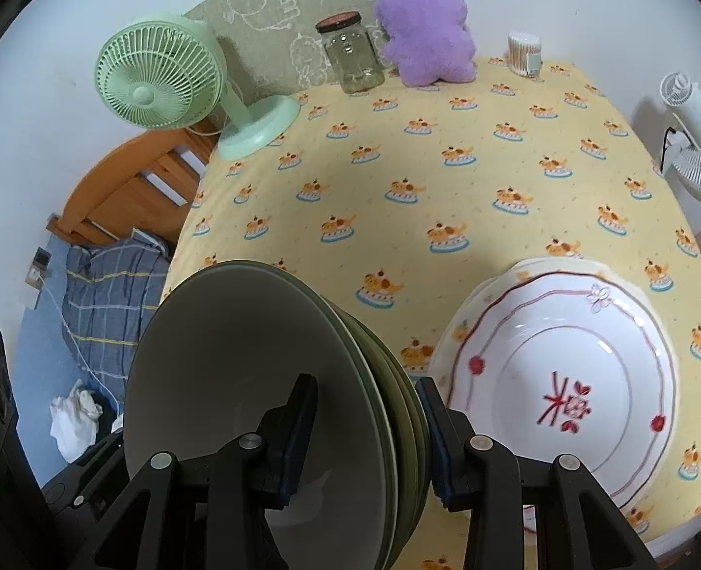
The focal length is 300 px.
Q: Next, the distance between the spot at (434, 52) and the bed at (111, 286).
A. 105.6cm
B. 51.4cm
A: A.
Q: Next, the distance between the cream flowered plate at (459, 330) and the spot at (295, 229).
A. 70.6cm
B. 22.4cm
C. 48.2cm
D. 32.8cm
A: B.
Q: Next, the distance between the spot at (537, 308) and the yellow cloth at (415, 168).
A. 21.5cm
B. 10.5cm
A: A.
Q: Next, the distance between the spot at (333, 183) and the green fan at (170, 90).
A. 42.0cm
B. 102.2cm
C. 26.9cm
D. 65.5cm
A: C.
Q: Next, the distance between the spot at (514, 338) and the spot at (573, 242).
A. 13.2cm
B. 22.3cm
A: A.
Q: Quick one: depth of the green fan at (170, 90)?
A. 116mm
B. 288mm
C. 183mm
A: B.
